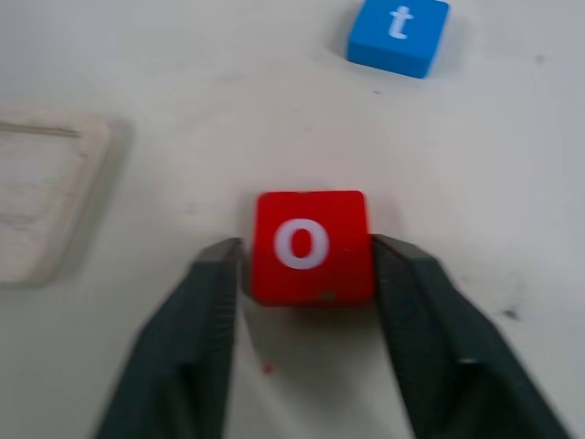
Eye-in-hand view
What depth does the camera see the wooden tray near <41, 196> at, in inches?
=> About 5 in.
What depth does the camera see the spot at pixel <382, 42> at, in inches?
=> About 5 in.
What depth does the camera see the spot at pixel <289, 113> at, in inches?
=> About 5 in.
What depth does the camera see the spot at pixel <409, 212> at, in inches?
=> About 5 in.
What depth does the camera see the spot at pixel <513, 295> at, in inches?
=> About 4 in.
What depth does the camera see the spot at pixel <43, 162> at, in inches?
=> About 5 in.
